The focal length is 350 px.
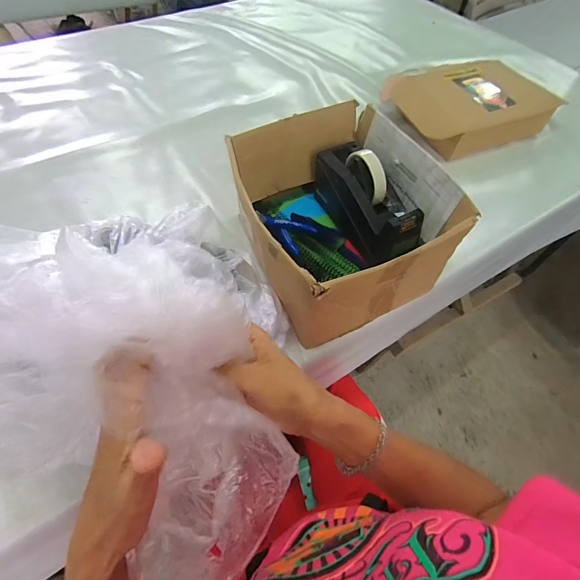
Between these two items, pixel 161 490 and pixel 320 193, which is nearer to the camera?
pixel 161 490

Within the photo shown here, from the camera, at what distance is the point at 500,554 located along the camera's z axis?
21.9cm

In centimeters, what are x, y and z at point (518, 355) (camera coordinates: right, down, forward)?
(85.4, 24.7, 130.0)

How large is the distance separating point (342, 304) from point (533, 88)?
685 mm

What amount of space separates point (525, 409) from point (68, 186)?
4.827 feet

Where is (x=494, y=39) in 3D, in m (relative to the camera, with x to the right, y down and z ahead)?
(0.586, -0.718, 0.994)

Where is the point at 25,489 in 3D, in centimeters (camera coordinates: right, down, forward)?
(-29.5, 22.3, 38.8)

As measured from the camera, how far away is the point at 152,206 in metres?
0.637

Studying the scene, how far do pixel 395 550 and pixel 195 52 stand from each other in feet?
3.684

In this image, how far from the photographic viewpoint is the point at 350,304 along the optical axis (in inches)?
17.10

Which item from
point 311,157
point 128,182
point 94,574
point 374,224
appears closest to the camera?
point 94,574

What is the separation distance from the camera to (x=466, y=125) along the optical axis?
26.96 inches

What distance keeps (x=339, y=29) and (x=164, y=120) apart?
0.603 metres

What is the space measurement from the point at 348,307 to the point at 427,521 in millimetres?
234

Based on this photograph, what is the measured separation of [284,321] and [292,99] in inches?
23.83

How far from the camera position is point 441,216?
1.578ft

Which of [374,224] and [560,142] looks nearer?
[374,224]

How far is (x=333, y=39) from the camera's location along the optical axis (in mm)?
983

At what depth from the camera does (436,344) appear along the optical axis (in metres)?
1.331

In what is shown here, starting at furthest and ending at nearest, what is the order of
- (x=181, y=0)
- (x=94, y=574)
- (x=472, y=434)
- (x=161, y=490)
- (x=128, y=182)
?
1. (x=181, y=0)
2. (x=472, y=434)
3. (x=128, y=182)
4. (x=161, y=490)
5. (x=94, y=574)

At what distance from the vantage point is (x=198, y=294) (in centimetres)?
23.2

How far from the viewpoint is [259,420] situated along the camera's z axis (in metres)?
0.264

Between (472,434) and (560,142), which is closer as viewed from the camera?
(560,142)
